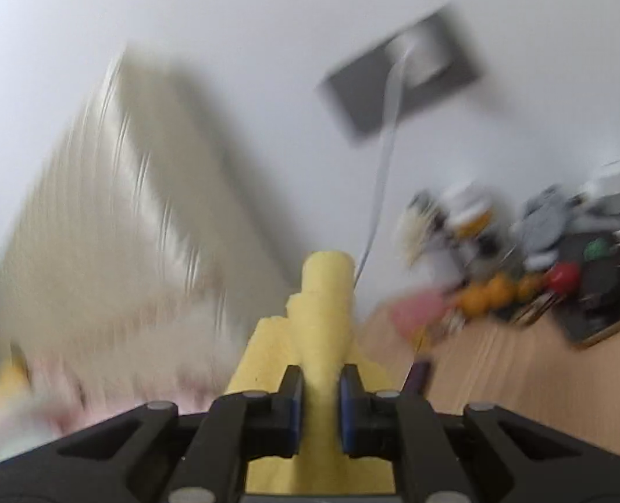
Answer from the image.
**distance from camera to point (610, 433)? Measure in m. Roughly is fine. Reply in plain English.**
Seen from the camera, point (610, 433) lies at a depth of 0.16 metres.

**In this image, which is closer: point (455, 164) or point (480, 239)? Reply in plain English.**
Between point (480, 239) and point (455, 164), the nearer to the camera turns out to be point (480, 239).

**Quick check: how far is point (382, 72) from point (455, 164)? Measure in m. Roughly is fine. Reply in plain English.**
The straight-line distance between point (382, 72) and point (455, 164) is 0.13 metres.

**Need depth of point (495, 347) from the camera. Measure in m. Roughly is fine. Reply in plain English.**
Looking through the camera, point (495, 347) is about 0.30 metres away.

